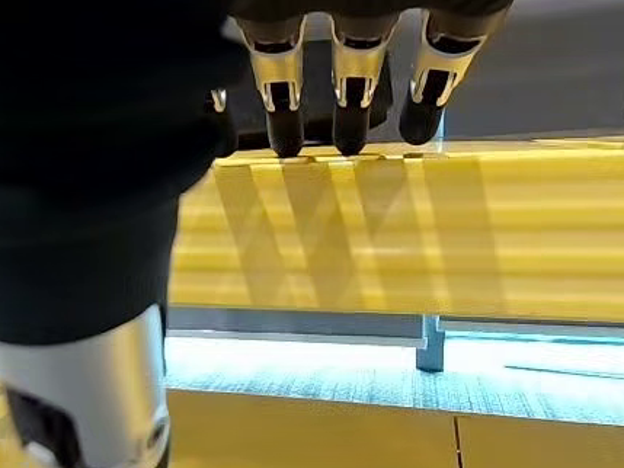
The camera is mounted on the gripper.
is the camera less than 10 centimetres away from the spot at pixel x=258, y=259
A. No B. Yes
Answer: A
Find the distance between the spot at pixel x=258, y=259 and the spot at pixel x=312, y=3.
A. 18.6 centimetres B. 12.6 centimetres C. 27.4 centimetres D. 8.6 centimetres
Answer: B
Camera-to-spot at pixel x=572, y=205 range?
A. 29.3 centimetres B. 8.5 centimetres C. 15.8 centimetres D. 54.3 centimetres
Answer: C
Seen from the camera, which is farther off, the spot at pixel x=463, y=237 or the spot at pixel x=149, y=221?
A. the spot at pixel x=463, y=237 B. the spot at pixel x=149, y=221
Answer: A
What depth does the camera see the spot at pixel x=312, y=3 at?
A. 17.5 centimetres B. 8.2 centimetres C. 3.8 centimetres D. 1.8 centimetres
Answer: B
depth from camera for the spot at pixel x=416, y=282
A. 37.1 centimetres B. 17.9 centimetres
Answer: B
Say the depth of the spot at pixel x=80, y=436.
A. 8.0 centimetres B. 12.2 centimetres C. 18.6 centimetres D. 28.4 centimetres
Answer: A
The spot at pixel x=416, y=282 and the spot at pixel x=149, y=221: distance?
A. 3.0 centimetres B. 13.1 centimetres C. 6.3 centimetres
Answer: B
